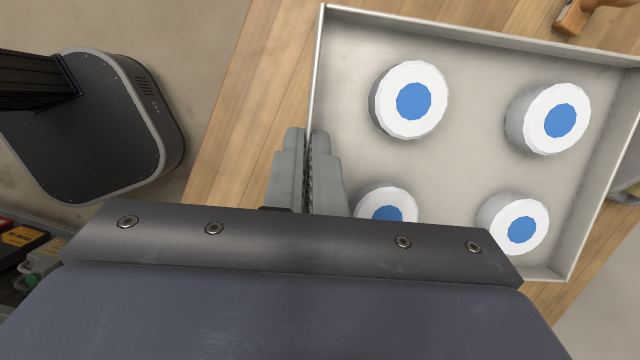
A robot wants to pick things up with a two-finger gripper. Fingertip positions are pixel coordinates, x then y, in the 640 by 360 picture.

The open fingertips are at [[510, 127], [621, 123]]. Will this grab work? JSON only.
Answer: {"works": false, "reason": "finger_hits_object"}

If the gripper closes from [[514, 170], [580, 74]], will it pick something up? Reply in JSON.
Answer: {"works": true}

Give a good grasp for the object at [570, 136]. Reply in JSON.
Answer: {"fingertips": [[495, 152], [581, 83]]}

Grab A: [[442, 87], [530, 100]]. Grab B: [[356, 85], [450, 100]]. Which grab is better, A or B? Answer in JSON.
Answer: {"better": "B", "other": "finger_hits_object"}

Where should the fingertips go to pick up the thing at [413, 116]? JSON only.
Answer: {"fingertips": [[391, 149], [421, 49]]}

